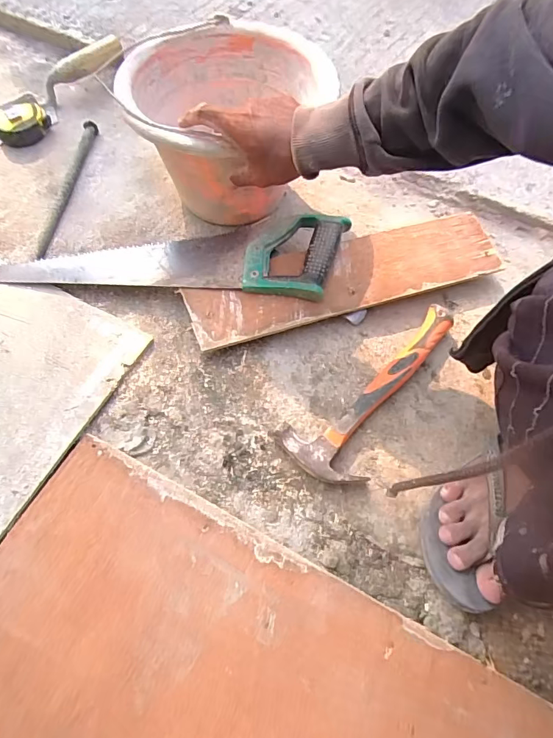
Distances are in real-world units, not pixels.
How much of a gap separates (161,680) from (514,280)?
23.89 inches

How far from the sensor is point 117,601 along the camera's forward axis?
1.266ft

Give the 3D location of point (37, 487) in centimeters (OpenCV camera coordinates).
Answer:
(-23.6, 11.7, 42.4)

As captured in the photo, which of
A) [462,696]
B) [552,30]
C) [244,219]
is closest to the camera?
[552,30]

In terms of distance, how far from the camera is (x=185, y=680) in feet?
1.192

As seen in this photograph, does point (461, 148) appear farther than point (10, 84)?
No

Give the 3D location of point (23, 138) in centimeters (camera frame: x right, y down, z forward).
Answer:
(-38.7, -35.1, 63.8)

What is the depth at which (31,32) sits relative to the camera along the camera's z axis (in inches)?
29.12

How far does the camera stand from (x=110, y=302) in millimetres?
532

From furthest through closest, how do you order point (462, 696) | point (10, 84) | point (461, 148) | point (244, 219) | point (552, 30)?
1. point (10, 84)
2. point (244, 219)
3. point (462, 696)
4. point (461, 148)
5. point (552, 30)

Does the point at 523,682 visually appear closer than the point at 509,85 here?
No

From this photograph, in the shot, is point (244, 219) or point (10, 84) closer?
point (244, 219)

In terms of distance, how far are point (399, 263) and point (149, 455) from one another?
381 mm

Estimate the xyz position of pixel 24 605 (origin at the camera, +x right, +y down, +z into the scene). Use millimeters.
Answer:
(-221, 206, 379)

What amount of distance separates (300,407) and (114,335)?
236mm

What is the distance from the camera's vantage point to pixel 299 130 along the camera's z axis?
383mm

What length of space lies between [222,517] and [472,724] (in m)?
0.266

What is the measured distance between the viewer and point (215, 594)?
0.396 m

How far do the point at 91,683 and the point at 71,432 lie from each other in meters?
0.221

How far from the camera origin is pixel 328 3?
0.814m

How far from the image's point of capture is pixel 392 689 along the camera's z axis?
0.380 m

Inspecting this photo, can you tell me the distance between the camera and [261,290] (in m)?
0.517

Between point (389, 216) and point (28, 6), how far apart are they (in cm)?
75.5
